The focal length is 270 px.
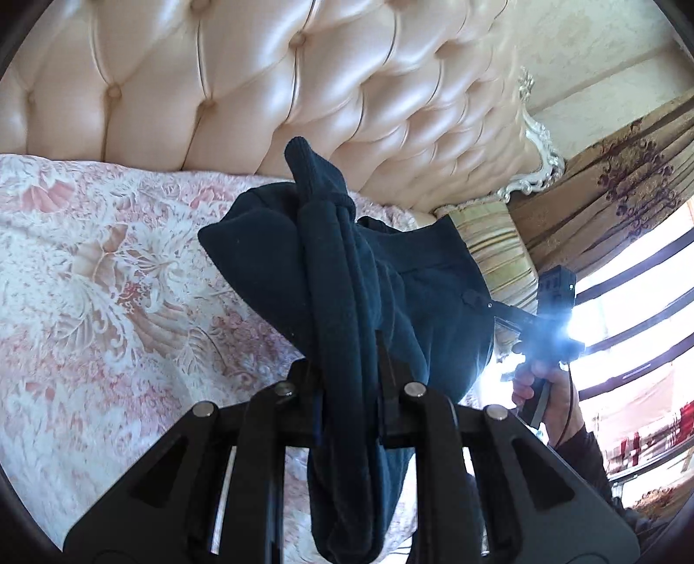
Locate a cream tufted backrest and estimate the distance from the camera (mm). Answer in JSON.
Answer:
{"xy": [261, 86], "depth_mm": 271}

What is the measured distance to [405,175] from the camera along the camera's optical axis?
0.660m

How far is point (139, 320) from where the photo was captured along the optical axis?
20.5 centimetres

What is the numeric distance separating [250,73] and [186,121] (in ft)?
0.336

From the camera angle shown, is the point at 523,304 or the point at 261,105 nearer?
the point at 261,105

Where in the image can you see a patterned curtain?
(610,195)

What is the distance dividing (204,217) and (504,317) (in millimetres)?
397

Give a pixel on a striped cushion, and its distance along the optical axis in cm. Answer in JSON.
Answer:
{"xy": [492, 243], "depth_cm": 87.8}

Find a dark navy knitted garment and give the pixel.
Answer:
(418, 295)

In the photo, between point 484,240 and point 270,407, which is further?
point 484,240

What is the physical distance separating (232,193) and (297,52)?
0.755 ft

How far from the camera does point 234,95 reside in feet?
0.867

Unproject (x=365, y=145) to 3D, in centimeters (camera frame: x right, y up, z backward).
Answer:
(3.8, 28.7, -51.2)

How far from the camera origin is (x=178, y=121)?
0.246 meters

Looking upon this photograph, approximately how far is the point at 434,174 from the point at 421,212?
18.0 cm

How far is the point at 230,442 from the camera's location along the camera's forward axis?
6.4 centimetres

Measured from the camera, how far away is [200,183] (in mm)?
333

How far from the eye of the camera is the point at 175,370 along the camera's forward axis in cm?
21.2

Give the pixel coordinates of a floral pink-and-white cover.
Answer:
[108,282]

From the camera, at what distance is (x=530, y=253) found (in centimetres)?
105.7

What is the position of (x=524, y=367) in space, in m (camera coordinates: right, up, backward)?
(0.215, -0.105, -0.265)

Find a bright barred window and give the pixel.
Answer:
(631, 304)
